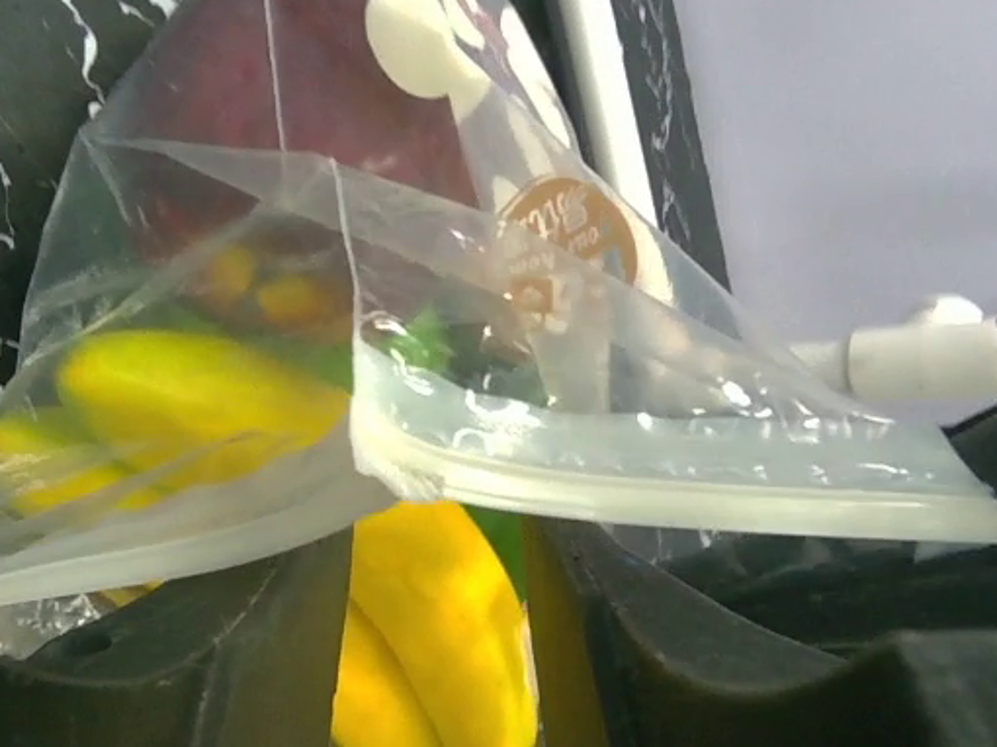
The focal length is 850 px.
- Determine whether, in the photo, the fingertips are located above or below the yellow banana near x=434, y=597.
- above
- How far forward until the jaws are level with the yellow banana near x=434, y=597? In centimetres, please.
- 1.7 cm
